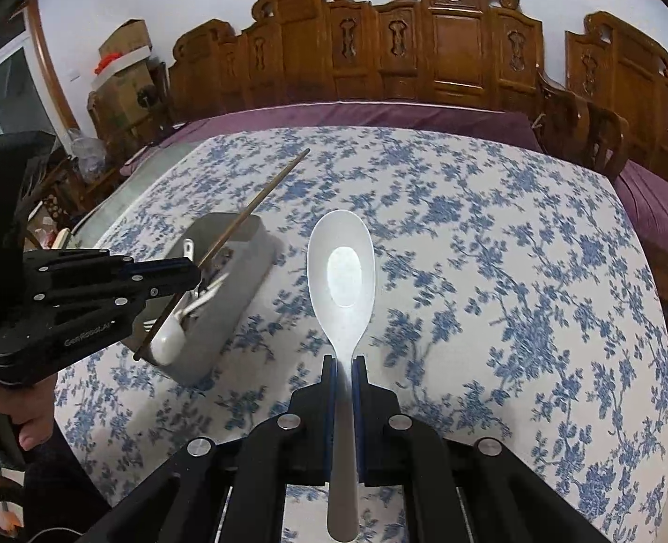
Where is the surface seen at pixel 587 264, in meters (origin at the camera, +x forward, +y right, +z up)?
(0.271, 0.331, 0.019)

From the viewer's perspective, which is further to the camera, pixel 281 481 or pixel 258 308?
pixel 258 308

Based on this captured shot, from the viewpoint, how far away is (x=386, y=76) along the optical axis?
101.2 centimetres

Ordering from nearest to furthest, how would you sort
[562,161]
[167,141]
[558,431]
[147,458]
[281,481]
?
[281,481] → [558,431] → [147,458] → [562,161] → [167,141]

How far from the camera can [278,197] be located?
45.6 cm

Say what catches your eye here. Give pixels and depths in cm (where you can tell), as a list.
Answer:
- tray [247, 255]: 30.7 cm
- white spoon [342, 271]: 14.4 cm
- cardboard box [128, 49]

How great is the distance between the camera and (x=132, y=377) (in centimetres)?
28.0

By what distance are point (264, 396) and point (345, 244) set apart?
17.8 cm

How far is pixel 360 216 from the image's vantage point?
387mm

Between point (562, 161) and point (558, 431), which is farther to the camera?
point (562, 161)

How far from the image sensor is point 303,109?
1128 millimetres

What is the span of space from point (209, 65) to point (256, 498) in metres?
1.928

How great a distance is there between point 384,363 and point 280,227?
24.4 cm

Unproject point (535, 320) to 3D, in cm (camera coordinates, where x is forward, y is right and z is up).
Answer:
(24.3, 20.9, -4.6)

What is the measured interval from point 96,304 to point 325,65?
1.375 m

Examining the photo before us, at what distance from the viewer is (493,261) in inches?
11.83

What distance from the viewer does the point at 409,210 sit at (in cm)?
38.0

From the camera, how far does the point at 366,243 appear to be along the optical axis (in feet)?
0.478
